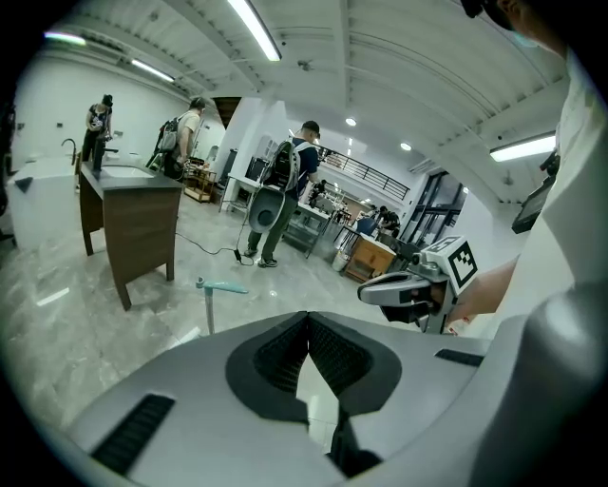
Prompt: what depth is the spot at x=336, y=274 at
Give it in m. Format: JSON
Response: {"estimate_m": 2.32}

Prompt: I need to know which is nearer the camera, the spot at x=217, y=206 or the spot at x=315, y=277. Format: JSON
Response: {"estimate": "spot at x=315, y=277"}

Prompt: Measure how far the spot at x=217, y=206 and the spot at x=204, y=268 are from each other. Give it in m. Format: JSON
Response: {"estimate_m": 2.09}

